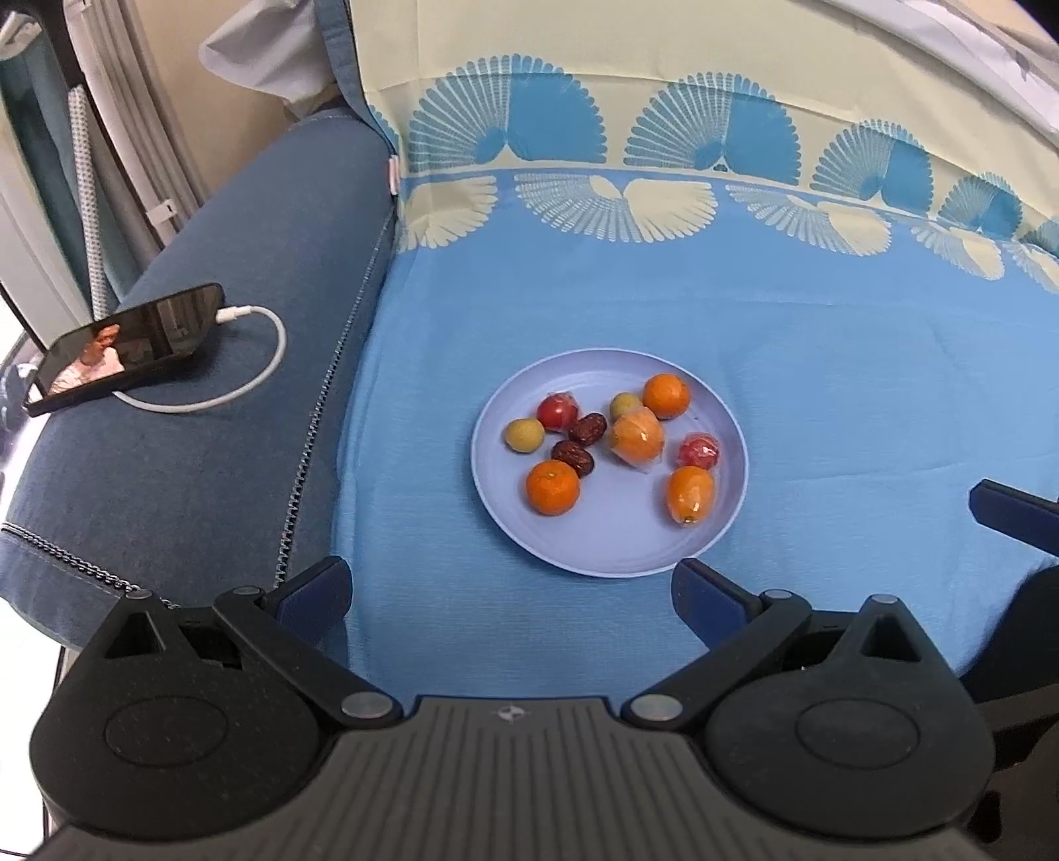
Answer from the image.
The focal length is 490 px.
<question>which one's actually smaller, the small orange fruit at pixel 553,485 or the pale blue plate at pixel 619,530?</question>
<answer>small orange fruit</answer>
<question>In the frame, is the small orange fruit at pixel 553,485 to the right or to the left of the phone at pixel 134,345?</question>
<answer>right</answer>
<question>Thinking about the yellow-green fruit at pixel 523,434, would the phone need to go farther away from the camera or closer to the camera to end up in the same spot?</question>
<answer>farther</answer>
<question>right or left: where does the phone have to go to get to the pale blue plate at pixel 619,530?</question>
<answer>right</answer>
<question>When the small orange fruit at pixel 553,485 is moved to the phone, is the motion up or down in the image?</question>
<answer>up</answer>
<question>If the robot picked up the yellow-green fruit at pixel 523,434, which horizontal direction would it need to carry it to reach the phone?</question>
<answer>left</answer>
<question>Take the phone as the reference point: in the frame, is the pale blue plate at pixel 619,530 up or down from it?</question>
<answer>down</answer>
